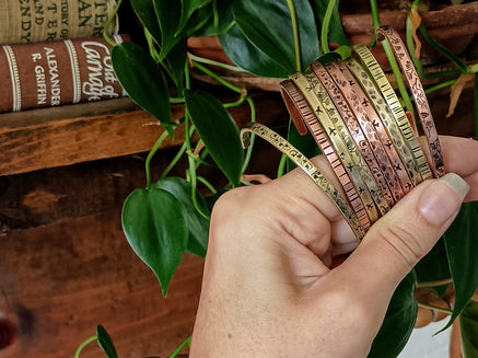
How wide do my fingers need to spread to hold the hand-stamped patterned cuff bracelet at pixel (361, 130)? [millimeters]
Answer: Roughly 58 mm.
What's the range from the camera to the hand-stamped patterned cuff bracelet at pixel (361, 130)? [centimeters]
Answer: Roughly 44.2 cm.
